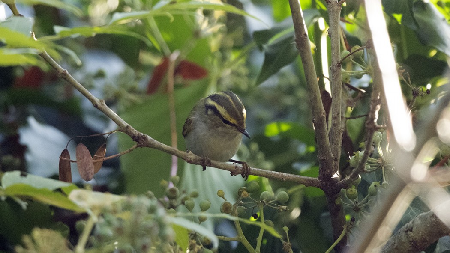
(1) I want to know how far the small bird at (217,129) is from the blurred leaf at (159,129). Reply in plain English.
Solution: Roughly 53 mm in a straight line.
(2) Which of the two, the thin twig at (172,108) or the sunlit leaf at (95,32), is bigger when measured along its longest axis? Reply in plain English.
Solution: The thin twig, by longest dimension.
(3) What gripper opening do I need for the thin twig at (172,108)? Reply in plain English.
Solution: Roughly 5 mm.
(4) Next: overall length of the red leaf at (158,75). Reply in plain English.
Solution: Roughly 40 mm at its longest.
